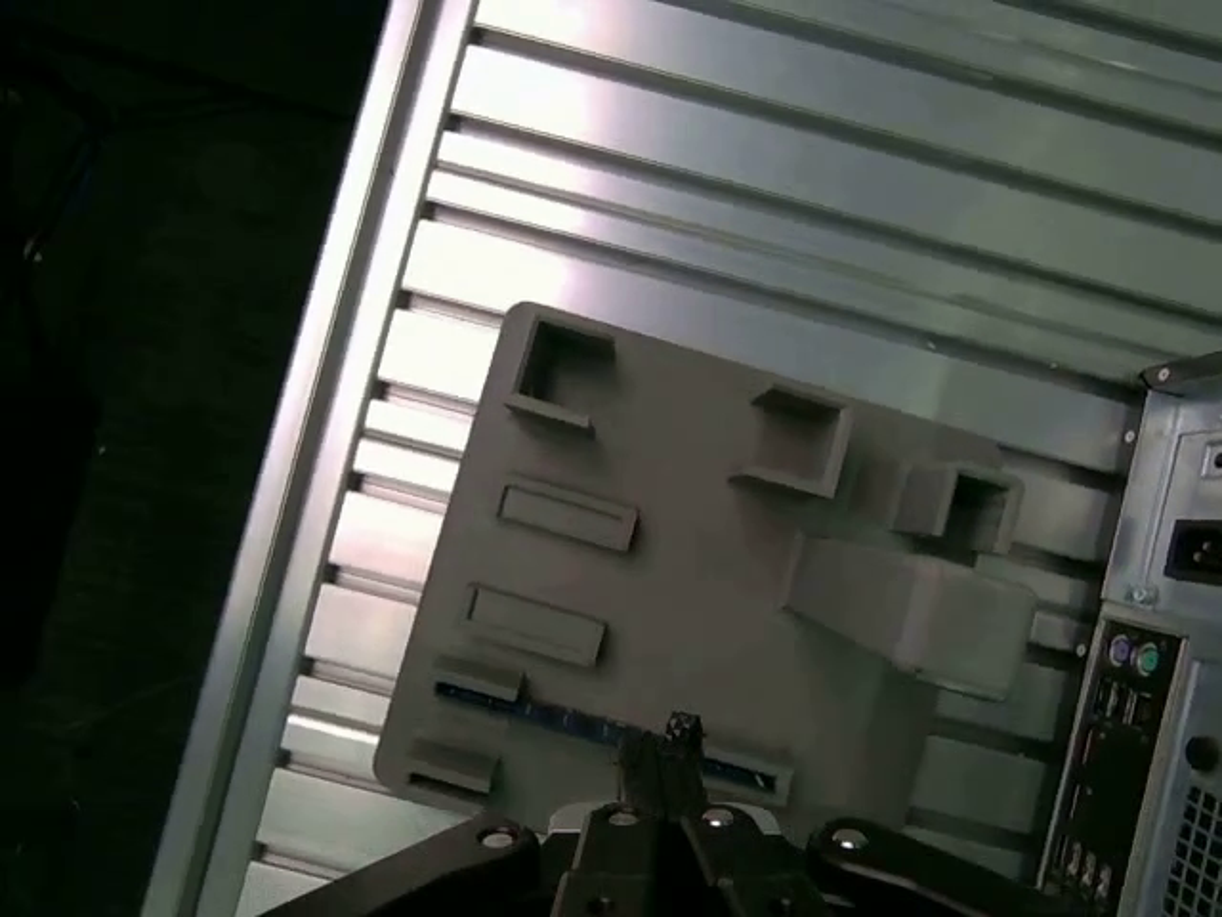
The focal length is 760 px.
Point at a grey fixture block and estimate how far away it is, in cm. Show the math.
Location: (951, 625)
Opposite edges: (890, 661), (921, 557)
Size in the image = √((921 − 890)² + (661 − 557)²) = 109 px
Real size ≈ 2.6 cm
Distance from the camera = focal length × real size ÷ size in the image = 760 × 2.6 ÷ 109 = 18.1 cm
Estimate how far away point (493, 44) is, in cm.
32.6
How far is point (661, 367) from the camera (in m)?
0.314
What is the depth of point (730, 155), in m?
0.323
